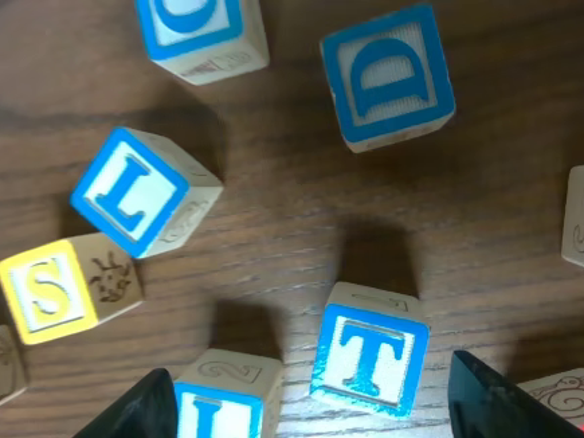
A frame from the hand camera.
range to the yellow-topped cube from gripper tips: 9 centimeters
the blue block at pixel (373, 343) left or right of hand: right
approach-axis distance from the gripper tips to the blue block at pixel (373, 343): 3 centimeters
